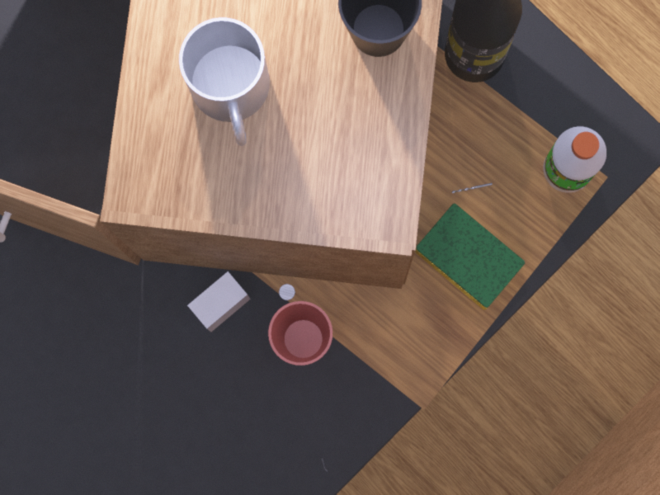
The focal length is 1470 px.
please estimate depth for the block near (219, 302)
(Unit: meters)
1.74 m.
Are the camera and the spot at pixel (485, 159) separated by more than 4 m? Write 1 for yes and 0 for no.
0
From where the camera stands, is the spot at pixel (431, 466) or the coin near (286, 292) closer?
The coin near (286, 292).
From the block near (219, 302), how far is the mug near (225, 71) in meters?
0.34 m.
